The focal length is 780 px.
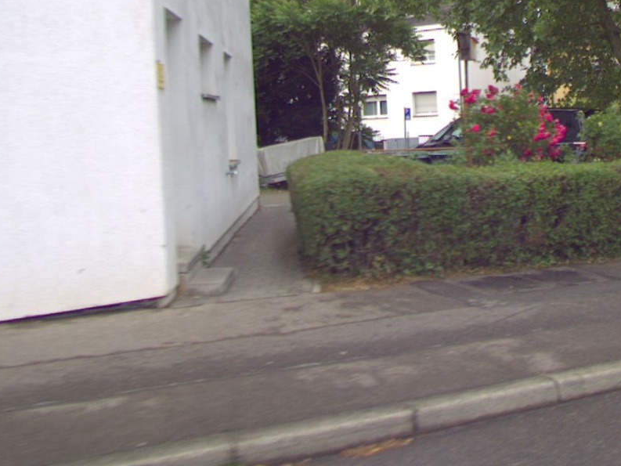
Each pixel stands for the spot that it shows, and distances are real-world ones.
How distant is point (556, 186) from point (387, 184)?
1978 mm

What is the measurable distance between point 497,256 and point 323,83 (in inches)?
814

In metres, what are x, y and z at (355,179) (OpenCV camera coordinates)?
(0.42, -0.48, 7.25)

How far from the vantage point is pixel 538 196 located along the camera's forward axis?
26.1 ft

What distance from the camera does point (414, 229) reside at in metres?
7.50

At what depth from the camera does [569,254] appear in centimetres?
848

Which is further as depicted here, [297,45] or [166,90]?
[297,45]

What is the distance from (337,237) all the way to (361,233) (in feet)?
1.11

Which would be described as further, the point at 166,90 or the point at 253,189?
the point at 253,189

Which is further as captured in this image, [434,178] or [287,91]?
[287,91]

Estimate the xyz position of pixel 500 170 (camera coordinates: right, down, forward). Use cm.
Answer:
(193, -61, 779)

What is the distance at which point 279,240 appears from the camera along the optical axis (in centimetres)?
1056

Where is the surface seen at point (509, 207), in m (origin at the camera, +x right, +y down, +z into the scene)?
(2.01, -0.25, 7.78)

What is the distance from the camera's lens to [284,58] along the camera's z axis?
28.2 metres

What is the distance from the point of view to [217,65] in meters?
9.90

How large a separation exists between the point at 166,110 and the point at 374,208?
7.50 feet

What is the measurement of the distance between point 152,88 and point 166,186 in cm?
153

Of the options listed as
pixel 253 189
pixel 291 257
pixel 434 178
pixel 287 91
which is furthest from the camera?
pixel 287 91

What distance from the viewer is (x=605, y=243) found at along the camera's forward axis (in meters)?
8.68

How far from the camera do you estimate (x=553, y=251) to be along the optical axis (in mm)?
8356

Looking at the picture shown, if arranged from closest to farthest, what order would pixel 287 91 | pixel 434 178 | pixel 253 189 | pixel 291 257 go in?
pixel 434 178
pixel 291 257
pixel 253 189
pixel 287 91

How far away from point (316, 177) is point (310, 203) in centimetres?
25

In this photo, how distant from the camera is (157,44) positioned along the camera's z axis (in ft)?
20.9
